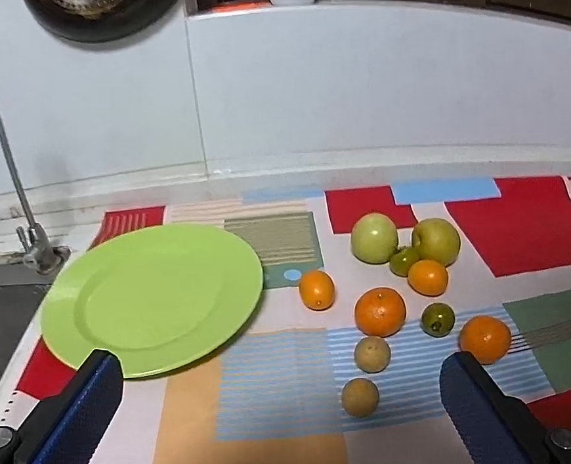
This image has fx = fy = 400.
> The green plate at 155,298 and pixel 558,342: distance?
~373 millimetres
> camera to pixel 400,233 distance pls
~445 millimetres
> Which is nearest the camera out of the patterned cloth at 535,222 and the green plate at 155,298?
The green plate
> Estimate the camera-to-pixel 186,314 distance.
~345 millimetres
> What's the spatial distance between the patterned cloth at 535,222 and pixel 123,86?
~542 millimetres
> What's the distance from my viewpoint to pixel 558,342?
~283 millimetres
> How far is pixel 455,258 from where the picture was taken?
~375 millimetres
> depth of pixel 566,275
~353 millimetres
